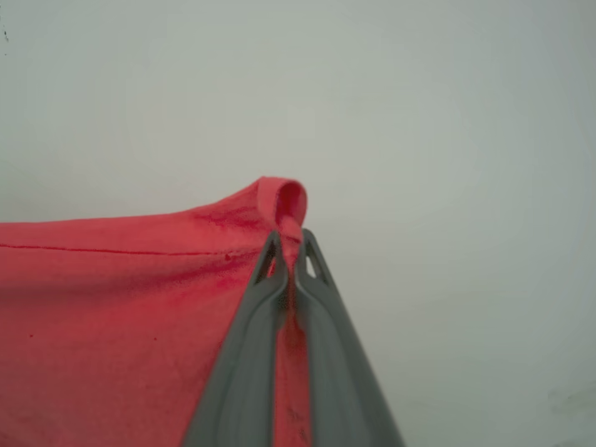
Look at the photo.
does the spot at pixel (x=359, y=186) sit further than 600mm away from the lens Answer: No.
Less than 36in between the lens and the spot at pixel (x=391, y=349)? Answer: Yes.
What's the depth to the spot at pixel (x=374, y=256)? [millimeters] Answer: 339mm.
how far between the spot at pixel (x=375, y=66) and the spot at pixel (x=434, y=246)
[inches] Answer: 8.1in.
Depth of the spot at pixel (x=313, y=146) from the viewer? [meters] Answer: 0.304m.
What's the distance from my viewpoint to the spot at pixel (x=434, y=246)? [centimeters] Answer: 32.8cm.
